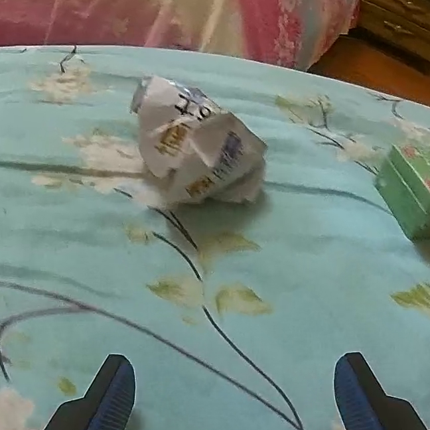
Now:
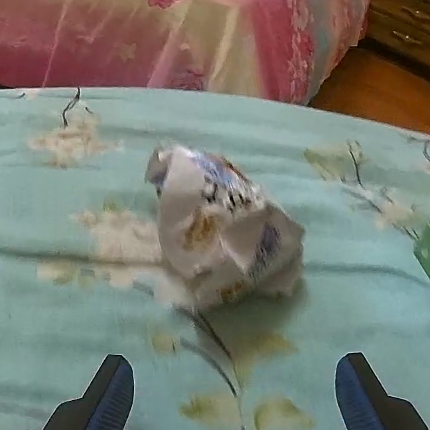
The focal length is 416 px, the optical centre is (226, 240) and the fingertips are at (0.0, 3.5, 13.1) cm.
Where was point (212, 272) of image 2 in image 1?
[182, 171]
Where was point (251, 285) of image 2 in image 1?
[216, 184]
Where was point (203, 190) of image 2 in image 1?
[177, 104]
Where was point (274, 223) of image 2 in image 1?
[236, 132]
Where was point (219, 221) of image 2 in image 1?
[189, 128]
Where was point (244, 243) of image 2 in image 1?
[210, 145]
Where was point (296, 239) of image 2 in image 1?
[258, 152]
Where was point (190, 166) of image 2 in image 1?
[166, 85]
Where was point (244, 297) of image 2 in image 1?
[211, 198]
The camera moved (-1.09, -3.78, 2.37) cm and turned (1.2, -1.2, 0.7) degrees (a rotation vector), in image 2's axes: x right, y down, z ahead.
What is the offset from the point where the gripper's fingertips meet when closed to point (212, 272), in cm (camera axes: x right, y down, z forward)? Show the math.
Same point in image 1: (182, 171)
Lens distortion: small
Corrected for the turn = (182, 171) rotated by (-1.2, 1.2, -0.7) degrees = (190, 181)
Shift in y = 181 − 272 = -91 px
Pixels from centre = 181 − 240 = -59 px
Depth = (focal length × move down − pixels from centre × move ahead) ÷ shift = (416 × (-3.78) − (-59) × 2.37) ÷ (-91) = (-1572.48 − (-139.83)) ÷ (-91) = -1432.65 ÷ (-91) = 15.7 cm
Right of the camera = (x − centre x) × depth ÷ focal length = (212 − 226) × 15.7 ÷ 416 = -0.5 cm
Down from the camera = (y − centre y) × depth ÷ focal length = (272 − 240) × 15.7 ÷ 416 = 1.2 cm
Offset = (right, down, depth) − fingertips = (-0.5, 1.2, 15.7) − (0.0, 3.5, 13.1) = (-0.5, -2.3, 2.6) cm
Between the fingers? no
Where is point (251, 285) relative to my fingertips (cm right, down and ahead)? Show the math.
Same point in image 1: (216, 184)
Lens distortion: small
Corrected for the turn = (216, 184) rotated by (-1.2, 1.2, -0.7) degrees = (224, 193)
Shift in y = 193 − 285 = -92 px
Pixels from centre = 193 − 240 = -47 px
Depth = (focal length × move down − pixels from centre × move ahead) ÷ shift = (416 × (-3.78) − (-47) × 2.37) ÷ (-92) = (-1572.48 − (-111.39)) ÷ (-92) = -1461.09 ÷ (-92) = 15.9 cm
Right of the camera = (x − centre x) × depth ÷ focal length = (251 − 226) × 15.9 ÷ 416 = 1.0 cm
Down from the camera = (y − centre y) × depth ÷ focal length = (285 − 240) × 15.9 ÷ 416 = 1.7 cm
Offset = (right, down, depth) − fingertips = (1.0, 1.7, 15.9) − (0.0, 3.5, 13.1) = (1.0, -1.8, 2.8) cm
Between the fingers? no
